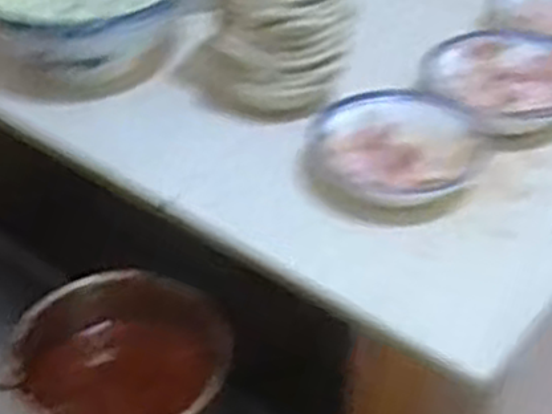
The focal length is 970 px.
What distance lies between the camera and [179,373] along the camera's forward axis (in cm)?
81.4

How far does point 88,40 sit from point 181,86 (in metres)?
0.12

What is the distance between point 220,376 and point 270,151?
18.7cm

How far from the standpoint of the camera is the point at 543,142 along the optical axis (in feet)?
2.59

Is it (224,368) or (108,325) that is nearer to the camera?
(224,368)

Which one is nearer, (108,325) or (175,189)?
(175,189)

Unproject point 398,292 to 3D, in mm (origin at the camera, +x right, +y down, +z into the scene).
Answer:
(83, 59, 691)

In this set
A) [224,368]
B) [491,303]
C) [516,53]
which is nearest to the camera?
[491,303]

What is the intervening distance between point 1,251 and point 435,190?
22.62 inches

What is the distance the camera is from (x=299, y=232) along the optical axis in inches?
28.93

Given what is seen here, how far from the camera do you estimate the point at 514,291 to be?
2.270ft

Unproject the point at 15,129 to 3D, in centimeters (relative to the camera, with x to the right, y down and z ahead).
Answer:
(-23.0, -6.9, 83.7)

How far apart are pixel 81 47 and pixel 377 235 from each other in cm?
28.7

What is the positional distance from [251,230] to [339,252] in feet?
0.23

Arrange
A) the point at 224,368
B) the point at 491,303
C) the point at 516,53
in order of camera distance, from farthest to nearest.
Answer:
the point at 516,53
the point at 224,368
the point at 491,303

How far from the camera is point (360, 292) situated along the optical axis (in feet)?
2.27

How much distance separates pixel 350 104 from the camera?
0.80 metres

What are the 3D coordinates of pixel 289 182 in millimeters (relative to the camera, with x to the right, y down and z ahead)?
(10, -19, 777)

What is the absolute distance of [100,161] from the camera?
809 millimetres

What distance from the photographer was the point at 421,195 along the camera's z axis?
0.74 m

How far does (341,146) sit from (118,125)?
0.21 meters

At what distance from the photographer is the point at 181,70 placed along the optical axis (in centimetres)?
89.1
